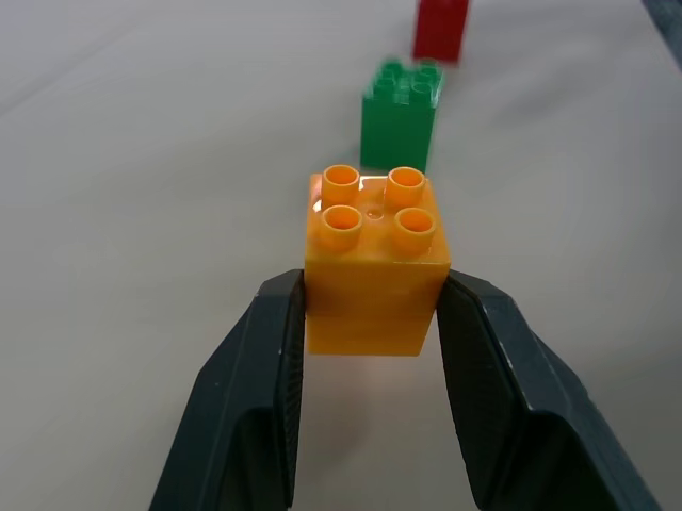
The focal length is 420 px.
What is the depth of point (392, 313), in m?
0.102
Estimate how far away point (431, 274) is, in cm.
9.3
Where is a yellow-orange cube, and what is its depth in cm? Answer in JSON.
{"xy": [377, 256], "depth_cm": 9.3}
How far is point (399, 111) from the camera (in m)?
0.175
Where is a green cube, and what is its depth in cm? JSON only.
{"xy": [401, 96], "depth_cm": 17.6}
